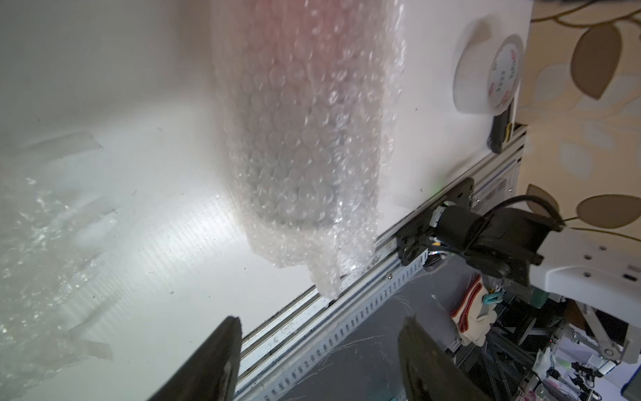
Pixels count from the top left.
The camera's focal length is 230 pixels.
Less than 6.9 inches between the lens and the surface at x=174, y=310? Reply YES or NO.

NO

Find the distance between the surface at x=579, y=59 and the camera.

roughly 16.1 inches

At what distance from the camera does the surface at x=127, y=181 appear?

roughly 6.6 inches

Does the surface at x=590, y=174 or the surface at x=327, y=331 sit farther from the camera?

the surface at x=590, y=174

Where along the depth axis is the surface at x=539, y=57, counting from the camera?

roughly 17.5 inches

What is the distance between the camera and the surface at x=464, y=176?

roughly 17.1 inches

Distance between the surface at x=579, y=59 and the surface at x=174, y=310 please

roughly 28.0 inches

